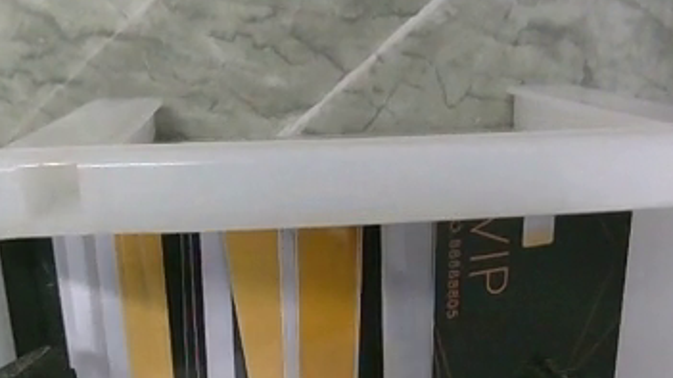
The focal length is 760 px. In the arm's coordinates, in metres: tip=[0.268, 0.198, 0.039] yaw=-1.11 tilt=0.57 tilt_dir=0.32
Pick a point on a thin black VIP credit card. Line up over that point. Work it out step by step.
Thin black VIP credit card: pixel (512, 302)
Where the gripper would land: (302, 337)
Gap right in the image ≈ 0.047 m
Gap up in the image ≈ 0.005 m
Image right, in the arm's axes = (cos(yaw), sin(yaw)) = (cos(-1.11), sin(-1.11)) = (0.445, -0.896)
Image up, in the arm's axes = (-sin(yaw), cos(yaw)) = (0.896, 0.445)
Move = gap right × image right + gap up × image up = 0.047 × (0.445, -0.896) + 0.005 × (0.896, 0.445) = (0.025, -0.040) m
Target = tip + move = (0.268, 0.198) + (0.025, -0.040) = (0.293, 0.158) m
Length of the move = √(0.025² + (-0.040)²) = 0.047 m
Lined up already (within 0.02 m)? 0.047 ≥ 0.02, so no
